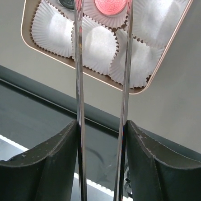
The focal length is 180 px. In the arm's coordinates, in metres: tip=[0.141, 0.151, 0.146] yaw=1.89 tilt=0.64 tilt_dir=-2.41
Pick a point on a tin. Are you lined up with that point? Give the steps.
Tin: at (23, 32)
Going straight down, the gripper lands at: (129, 87)
Error right in the image ≈ -0.137 m
Error up in the image ≈ 0.079 m
Image right, in the arm's axes = (cos(yaw), sin(yaw)) = (cos(1.89), sin(1.89)) = (-0.314, 0.949)
Image up, in the arm's axes = (-sin(yaw), cos(yaw)) = (-0.949, -0.314)
Move = error right * image right + error up * image up = -0.137 * (-0.314, 0.949) + 0.079 * (-0.949, -0.314) = (-0.032, -0.155) m
New position = tip + move = (0.141, 0.151) + (-0.032, -0.155) = (0.109, -0.004) m
Length of the move = sqrt((-0.032)^2 + (-0.155)^2) = 0.158 m
Lined up (within 0.02 m)? 0.158 >= 0.02, so no
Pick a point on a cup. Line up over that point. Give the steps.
Cup: at (118, 22)
Going straight down, the gripper lands at: (129, 87)
Error right in the image ≈ -0.014 m
Error up in the image ≈ 0.092 m
Image right, in the arm's axes = (cos(yaw), sin(yaw)) = (cos(1.89), sin(1.89)) = (-0.314, 0.949)
Image up, in the arm's axes = (-sin(yaw), cos(yaw)) = (-0.949, -0.314)
Move = error right * image right + error up * image up = -0.014 * (-0.314, 0.949) + 0.092 * (-0.949, -0.314) = (-0.083, -0.042) m
New position = tip + move = (0.141, 0.151) + (-0.083, -0.042) = (0.058, 0.109) m
Length of the move = sqrt((-0.083)^2 + (-0.042)^2) = 0.093 m
Already lined up (within 0.02 m)? 0.093 >= 0.02, so no
